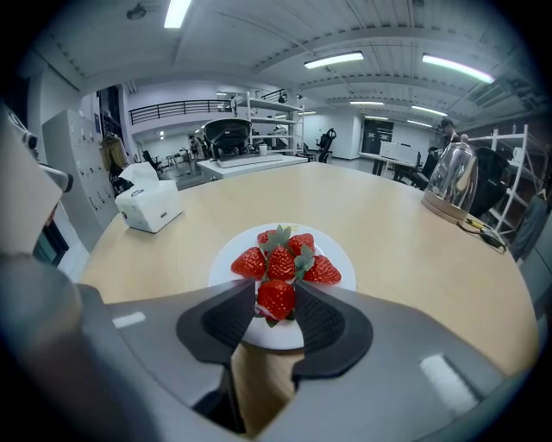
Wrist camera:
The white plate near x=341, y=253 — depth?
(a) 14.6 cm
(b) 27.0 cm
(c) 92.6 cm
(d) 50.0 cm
a
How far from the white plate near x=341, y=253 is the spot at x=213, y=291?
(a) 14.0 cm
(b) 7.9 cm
a
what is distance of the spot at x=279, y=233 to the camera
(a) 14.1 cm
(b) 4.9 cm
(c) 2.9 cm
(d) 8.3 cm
a
